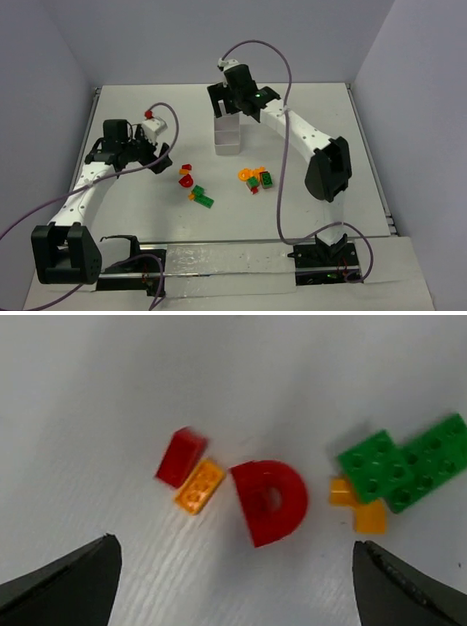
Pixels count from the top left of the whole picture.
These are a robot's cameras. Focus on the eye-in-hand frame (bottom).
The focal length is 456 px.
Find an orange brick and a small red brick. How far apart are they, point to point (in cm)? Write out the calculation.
Orange brick: at (199, 487), depth: about 27.4 cm
Small red brick: at (181, 457), depth: about 27.0 cm
Offset in the image plane: about 2.0 cm
Depth offset = 27.4 - 27.0 = 0.4 cm
Distance = sqrt(offset in the image plane^2 + depth offset^2) = sqrt(2.0^2 + 0.4^2) = 2.0 cm
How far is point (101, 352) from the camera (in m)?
0.283
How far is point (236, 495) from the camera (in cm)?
28.0
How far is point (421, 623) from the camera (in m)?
0.092
